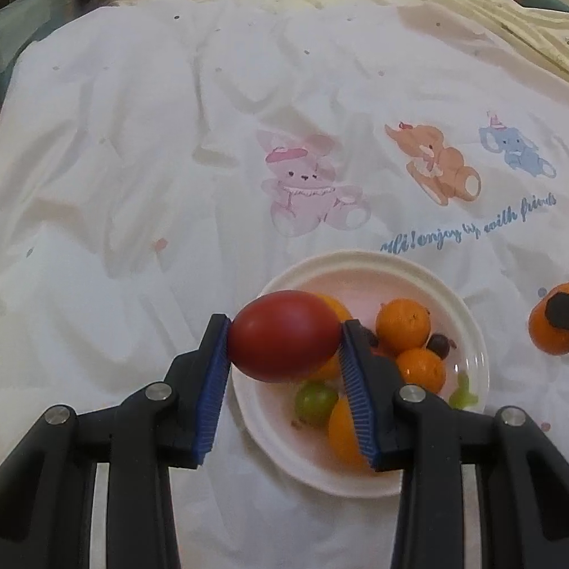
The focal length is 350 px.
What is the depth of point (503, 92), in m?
0.51
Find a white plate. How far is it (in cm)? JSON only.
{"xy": [401, 270], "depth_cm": 29.3}
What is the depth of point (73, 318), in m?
0.24
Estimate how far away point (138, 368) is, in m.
0.23
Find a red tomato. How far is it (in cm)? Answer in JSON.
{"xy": [285, 343], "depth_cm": 10.6}
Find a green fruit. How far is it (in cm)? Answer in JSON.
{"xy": [314, 399], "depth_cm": 21.9}
